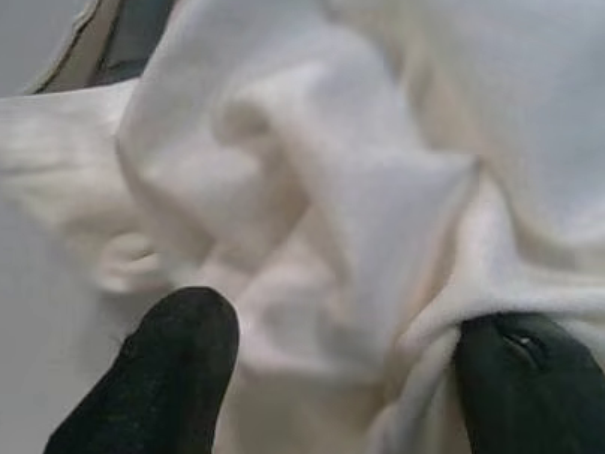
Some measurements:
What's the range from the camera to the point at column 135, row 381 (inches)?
2.8
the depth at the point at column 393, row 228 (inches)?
3.8
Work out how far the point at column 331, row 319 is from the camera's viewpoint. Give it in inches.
4.0
